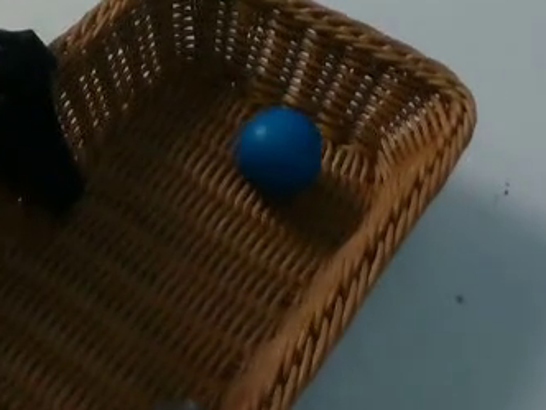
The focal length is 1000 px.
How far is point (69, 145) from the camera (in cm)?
53.1
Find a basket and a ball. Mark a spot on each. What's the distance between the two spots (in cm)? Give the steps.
Basket: at (433, 132), depth ≈ 49.9 cm
Ball: at (280, 145), depth ≈ 50.4 cm
Gap in the image plane ≈ 7.5 cm
Depth gap = 50.4 - 49.9 = 0.5 cm
Total distance = sqrt(gap in the image plane^2 + depth gap^2) = sqrt(7.5^2 + 0.5^2) = 7.5 cm
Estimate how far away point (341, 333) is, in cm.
41.9
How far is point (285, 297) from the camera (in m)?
0.49
